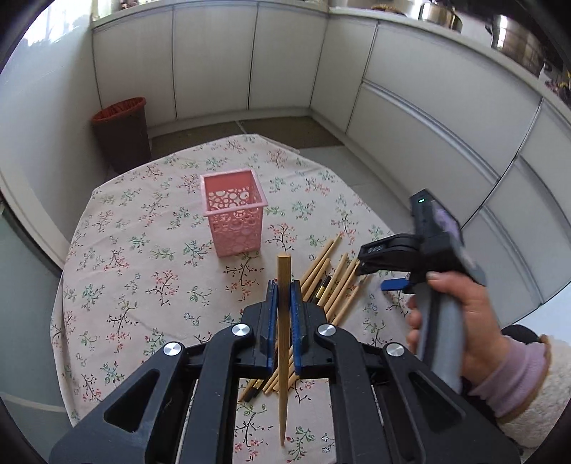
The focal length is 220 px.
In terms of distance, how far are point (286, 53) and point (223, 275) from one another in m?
1.186

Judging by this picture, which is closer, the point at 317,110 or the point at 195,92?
the point at 195,92

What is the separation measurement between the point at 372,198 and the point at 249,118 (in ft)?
2.765

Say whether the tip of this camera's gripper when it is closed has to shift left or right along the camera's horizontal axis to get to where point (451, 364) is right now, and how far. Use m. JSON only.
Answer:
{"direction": "right", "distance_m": 0.121}

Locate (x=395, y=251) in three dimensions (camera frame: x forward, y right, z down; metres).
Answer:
(0.195, 0.107, 0.017)

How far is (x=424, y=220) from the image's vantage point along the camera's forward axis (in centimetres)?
19.3

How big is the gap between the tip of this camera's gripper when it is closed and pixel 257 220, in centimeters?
16.2

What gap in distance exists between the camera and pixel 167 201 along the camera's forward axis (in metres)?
0.370

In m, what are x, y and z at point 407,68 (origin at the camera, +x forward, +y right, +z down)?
(0.566, 0.466, -0.634)

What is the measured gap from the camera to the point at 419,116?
62.3cm

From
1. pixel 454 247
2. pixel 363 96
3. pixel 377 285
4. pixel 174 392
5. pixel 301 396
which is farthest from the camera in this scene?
pixel 363 96

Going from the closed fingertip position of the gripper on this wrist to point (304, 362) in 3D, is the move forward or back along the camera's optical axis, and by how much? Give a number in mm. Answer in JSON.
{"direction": "back", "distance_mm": 65}

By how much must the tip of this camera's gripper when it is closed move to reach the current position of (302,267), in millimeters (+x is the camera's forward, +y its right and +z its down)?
(196, 26, 17)

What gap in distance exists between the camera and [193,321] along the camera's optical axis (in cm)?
25.4

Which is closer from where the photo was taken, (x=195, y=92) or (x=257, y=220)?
(x=257, y=220)

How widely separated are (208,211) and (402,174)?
0.836 meters

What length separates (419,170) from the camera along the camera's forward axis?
71.4cm

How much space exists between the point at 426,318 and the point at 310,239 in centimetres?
23.4

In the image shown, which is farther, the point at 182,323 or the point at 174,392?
the point at 182,323

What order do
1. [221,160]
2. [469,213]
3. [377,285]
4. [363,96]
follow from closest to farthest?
[377,285] < [221,160] < [469,213] < [363,96]

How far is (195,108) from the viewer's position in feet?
3.167

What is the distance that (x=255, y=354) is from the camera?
7.0 centimetres

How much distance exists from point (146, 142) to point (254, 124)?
24.39 inches

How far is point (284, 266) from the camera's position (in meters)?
0.117

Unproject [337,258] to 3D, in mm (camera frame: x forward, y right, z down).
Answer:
(346, 83, 40)

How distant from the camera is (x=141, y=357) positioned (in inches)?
8.07

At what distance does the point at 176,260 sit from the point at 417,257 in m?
0.315
